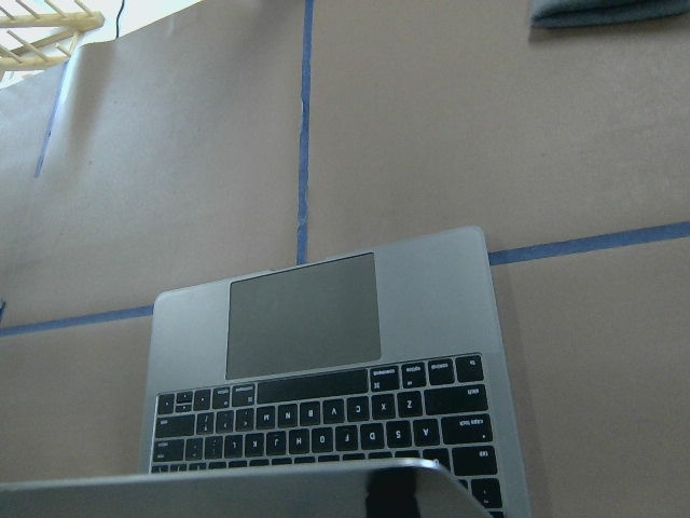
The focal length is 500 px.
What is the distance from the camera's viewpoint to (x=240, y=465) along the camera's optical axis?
37.3 centimetres

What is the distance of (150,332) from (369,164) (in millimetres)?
257

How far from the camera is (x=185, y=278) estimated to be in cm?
47.4

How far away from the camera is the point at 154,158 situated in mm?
558

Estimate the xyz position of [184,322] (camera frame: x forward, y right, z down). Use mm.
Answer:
(445, -144, 58)

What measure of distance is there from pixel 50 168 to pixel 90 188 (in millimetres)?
98

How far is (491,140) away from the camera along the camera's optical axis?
15.42 inches

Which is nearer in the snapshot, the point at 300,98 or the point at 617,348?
the point at 617,348

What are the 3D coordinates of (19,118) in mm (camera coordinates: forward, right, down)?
(719, -472, -201)

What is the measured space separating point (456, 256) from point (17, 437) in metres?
0.464

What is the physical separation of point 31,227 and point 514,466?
23.65 inches

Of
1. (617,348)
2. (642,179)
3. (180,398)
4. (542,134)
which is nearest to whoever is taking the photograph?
(617,348)

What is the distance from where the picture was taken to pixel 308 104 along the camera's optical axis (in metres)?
0.488

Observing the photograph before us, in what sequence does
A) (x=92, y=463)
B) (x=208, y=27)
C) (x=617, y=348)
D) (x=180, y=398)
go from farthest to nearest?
(x=208, y=27), (x=92, y=463), (x=180, y=398), (x=617, y=348)

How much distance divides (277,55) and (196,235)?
0.696 ft

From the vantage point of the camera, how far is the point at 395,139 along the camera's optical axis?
0.430 m

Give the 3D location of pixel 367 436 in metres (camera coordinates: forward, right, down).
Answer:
(0.341, 0.014, 0.123)

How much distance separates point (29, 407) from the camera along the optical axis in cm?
50.1

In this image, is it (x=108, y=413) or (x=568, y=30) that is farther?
(x=108, y=413)

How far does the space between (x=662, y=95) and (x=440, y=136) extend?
15.8 centimetres

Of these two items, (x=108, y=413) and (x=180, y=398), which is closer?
(x=180, y=398)

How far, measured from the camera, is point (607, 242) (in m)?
0.330

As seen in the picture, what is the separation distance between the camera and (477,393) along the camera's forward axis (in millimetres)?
321
